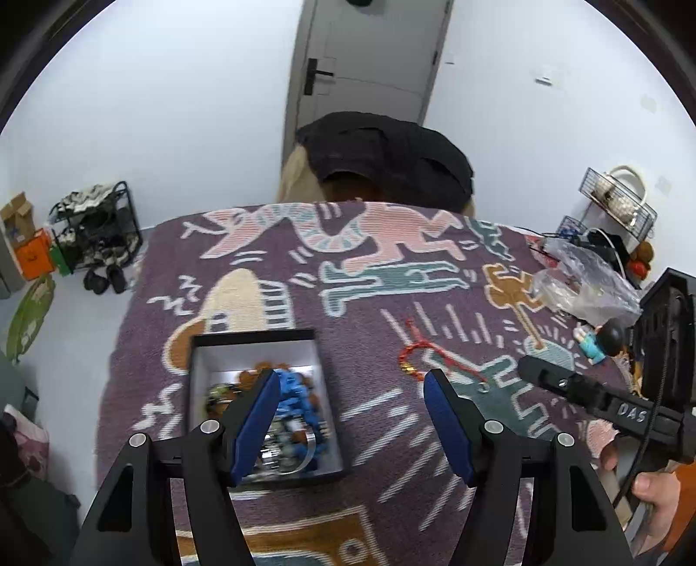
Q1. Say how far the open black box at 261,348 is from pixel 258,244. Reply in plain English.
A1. Measured point to point, the open black box at 261,348 and pixel 258,244 are 0.210 meters apart.

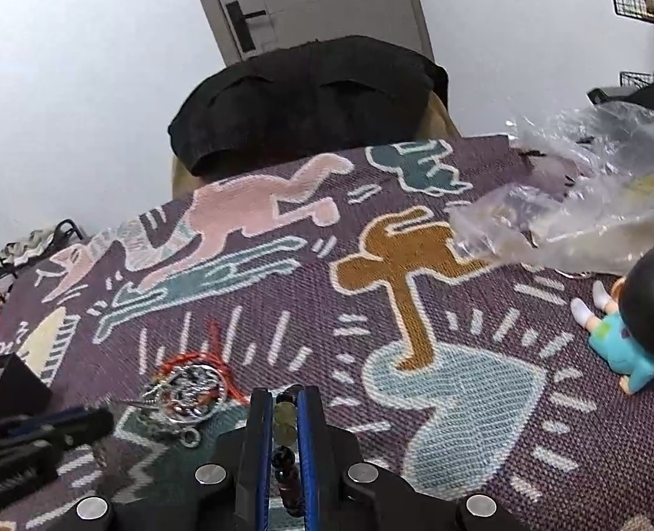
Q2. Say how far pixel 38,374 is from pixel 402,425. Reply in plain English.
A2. Measured point to point, pixel 38,374 and pixel 402,425 are 0.363 meters apart.

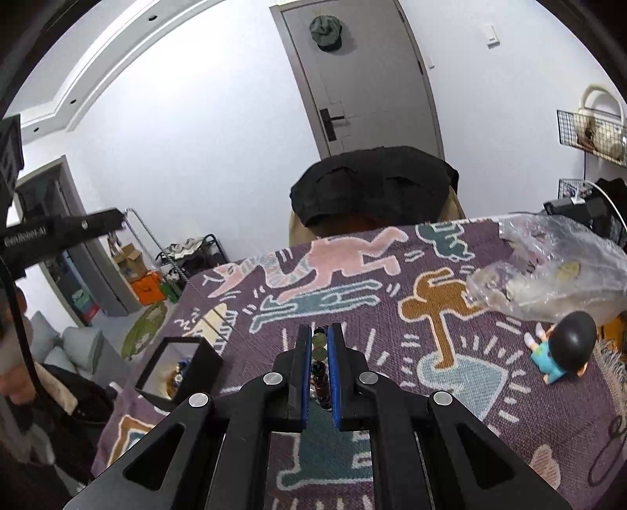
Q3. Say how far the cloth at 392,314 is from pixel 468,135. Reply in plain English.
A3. Measured point to point, the cloth at 392,314 and pixel 468,135 are 1.271 meters apart.

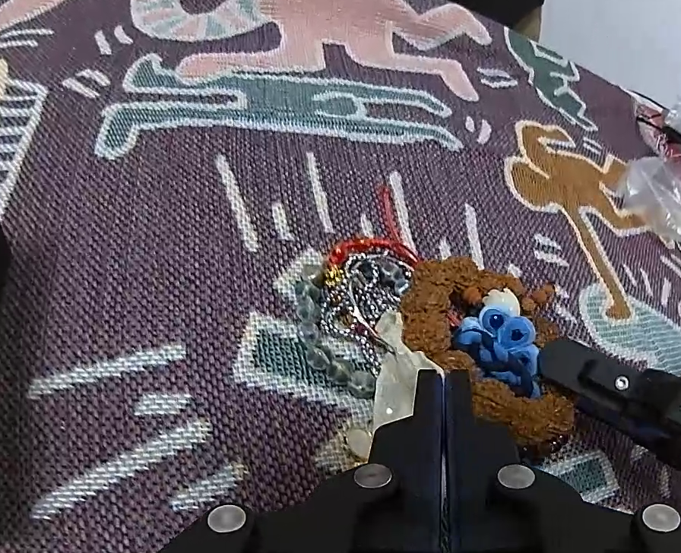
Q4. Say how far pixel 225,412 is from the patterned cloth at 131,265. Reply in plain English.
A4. Measured point to point, pixel 225,412 and the patterned cloth at 131,265 are 0.072 meters apart.

